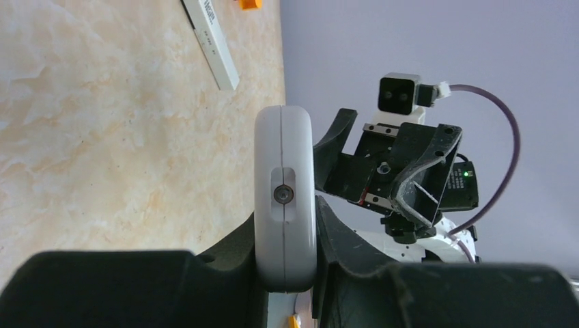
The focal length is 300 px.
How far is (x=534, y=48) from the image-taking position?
0.698 meters

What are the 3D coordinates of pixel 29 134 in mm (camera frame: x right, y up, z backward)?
(-182, 20, -200)

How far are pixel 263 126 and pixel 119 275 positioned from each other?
0.057 m

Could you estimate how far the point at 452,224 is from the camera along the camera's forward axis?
19.77 inches

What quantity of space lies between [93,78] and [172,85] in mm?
105

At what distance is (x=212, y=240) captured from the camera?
44.3cm

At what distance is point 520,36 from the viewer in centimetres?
69.8

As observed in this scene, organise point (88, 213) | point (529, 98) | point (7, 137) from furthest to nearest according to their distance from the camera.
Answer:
point (529, 98) > point (88, 213) > point (7, 137)

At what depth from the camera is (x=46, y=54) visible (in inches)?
8.28

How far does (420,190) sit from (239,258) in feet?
0.714

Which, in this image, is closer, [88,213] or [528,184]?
[88,213]

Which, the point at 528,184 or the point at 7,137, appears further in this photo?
the point at 528,184

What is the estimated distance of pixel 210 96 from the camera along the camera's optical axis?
43.3 cm

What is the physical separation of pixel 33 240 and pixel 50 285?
0.775 feet

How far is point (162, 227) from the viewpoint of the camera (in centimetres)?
33.5

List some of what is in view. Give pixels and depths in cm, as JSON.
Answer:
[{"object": "remote", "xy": [285, 171], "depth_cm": 8.1}, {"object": "flat white strip", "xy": [212, 44], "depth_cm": 39.7}]

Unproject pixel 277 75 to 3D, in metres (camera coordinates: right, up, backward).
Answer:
(-0.043, 0.224, -0.749)

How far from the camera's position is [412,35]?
75.4 centimetres
